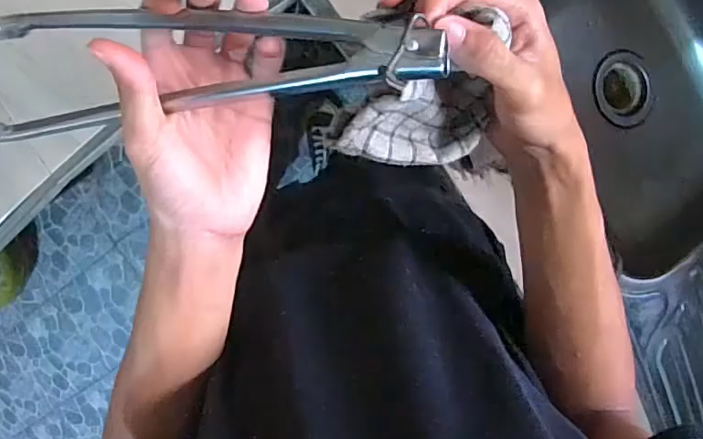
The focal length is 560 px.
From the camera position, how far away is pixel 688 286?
703 millimetres

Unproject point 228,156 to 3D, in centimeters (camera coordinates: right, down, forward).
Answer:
(-6.6, -3.4, 29.6)

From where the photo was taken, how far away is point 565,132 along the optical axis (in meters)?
0.294

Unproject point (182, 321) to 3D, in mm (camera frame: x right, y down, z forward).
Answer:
(-101, 62, 325)

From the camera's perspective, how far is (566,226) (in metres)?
0.335

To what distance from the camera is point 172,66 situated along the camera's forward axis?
0.927ft

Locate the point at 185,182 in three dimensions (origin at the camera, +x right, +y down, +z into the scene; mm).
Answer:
(-84, -19, 275)

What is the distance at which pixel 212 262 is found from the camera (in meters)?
0.311

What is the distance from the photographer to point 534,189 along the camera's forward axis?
33.5 centimetres

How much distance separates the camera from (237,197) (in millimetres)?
301

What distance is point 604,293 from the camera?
1.161ft

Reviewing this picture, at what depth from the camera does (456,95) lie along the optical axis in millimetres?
313
